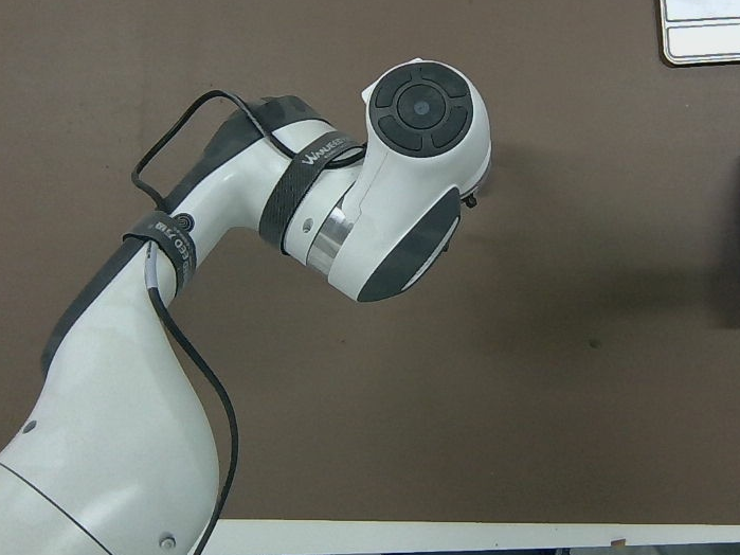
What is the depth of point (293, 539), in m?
0.816
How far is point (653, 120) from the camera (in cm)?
86.0
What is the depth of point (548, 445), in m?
0.826
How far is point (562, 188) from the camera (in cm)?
85.1
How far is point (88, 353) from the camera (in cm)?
39.7
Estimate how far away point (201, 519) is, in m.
0.382
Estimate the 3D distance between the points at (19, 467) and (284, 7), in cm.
63.0
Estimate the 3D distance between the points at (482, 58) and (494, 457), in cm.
46.1
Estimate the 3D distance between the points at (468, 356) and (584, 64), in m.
0.371
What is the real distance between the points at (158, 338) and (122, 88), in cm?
52.9
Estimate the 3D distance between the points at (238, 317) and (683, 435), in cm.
52.9
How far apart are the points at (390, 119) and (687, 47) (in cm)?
52.4
